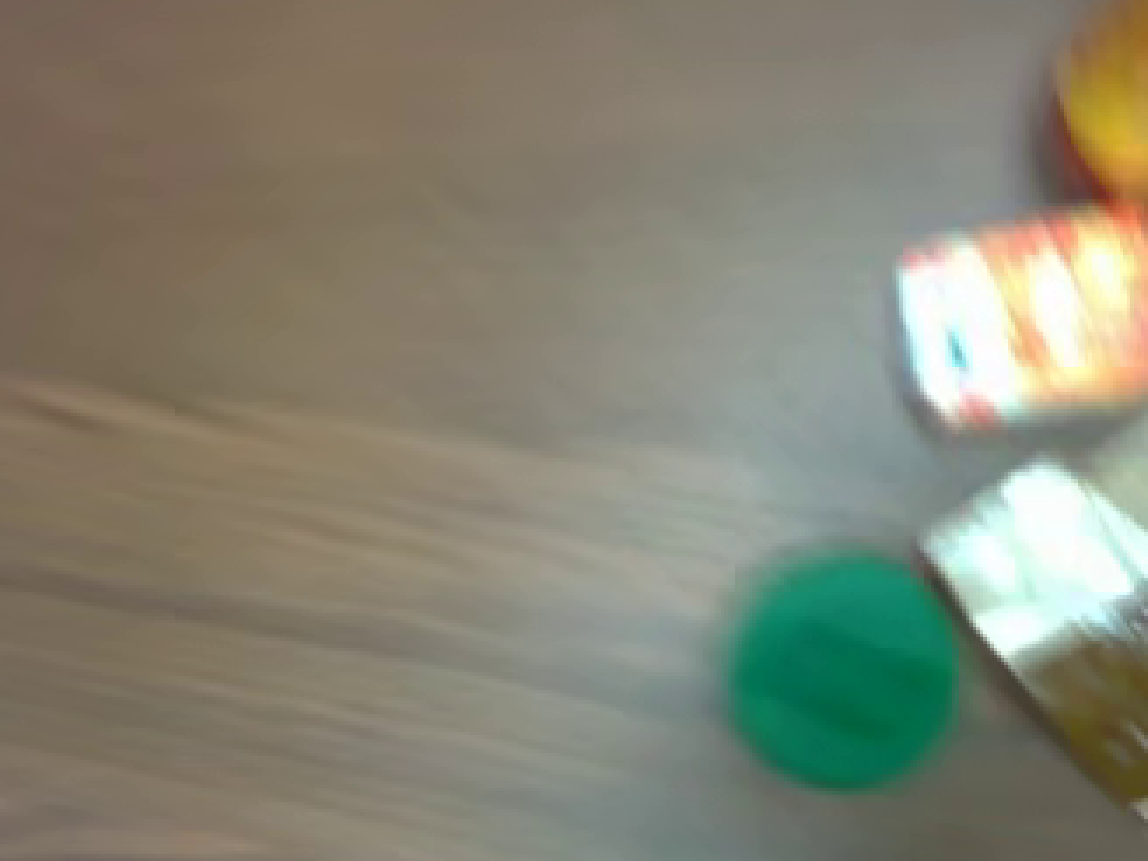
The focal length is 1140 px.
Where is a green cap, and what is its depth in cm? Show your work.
Position in the image: (845, 649)
Edges: (843, 554), (843, 785)
Size in pixels = 785 - 554 = 231 px
True size ≈ 6.5 cm
Depth = focal length × true size / size in pixels = 1140 × 6.5 / 231 = 32.1 cm
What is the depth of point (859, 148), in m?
0.400
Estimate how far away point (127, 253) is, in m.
0.457
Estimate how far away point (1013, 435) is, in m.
0.388
